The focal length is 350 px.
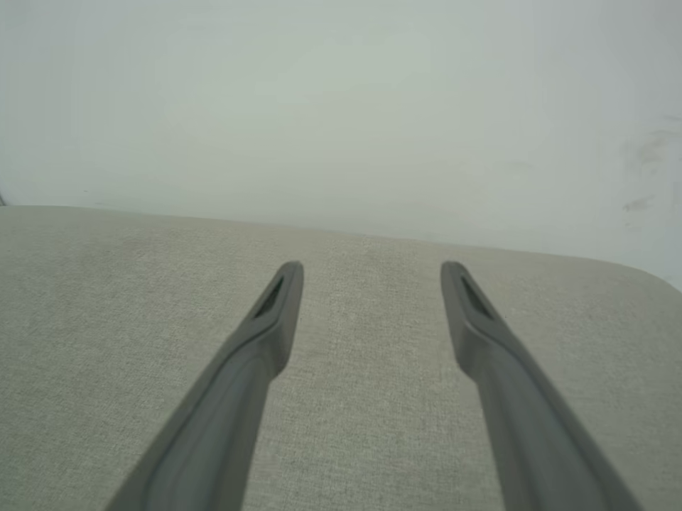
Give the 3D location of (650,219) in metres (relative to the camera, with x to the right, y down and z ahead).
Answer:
(0.535, -0.062, 0.547)

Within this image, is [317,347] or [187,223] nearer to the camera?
[317,347]

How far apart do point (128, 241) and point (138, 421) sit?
28.2 centimetres

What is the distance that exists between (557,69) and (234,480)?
24.44 inches

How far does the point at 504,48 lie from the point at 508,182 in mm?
206

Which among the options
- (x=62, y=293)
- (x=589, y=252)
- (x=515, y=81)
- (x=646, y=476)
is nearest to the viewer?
(x=646, y=476)

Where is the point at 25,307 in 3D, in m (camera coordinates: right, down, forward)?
(-0.302, 0.050, 0.342)

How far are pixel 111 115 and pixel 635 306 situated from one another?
903mm

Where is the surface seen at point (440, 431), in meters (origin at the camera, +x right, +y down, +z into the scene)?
(0.068, 0.121, 0.232)

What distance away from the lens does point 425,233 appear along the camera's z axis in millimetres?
661

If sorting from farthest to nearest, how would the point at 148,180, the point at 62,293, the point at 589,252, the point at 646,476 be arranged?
the point at 148,180 → the point at 589,252 → the point at 62,293 → the point at 646,476

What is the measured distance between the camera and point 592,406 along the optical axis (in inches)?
9.69

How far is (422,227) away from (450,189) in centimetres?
9.0

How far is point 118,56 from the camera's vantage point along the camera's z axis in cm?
62.2

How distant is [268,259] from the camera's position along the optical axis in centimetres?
41.4

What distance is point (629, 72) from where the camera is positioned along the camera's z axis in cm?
45.6

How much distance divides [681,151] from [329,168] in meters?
0.576

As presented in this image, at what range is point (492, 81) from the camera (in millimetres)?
506

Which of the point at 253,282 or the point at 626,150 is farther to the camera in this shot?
the point at 626,150

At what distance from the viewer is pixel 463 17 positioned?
474 millimetres

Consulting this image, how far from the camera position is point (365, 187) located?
64.1 centimetres

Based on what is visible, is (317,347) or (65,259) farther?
(65,259)

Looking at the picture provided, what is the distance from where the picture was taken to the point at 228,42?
56.7cm
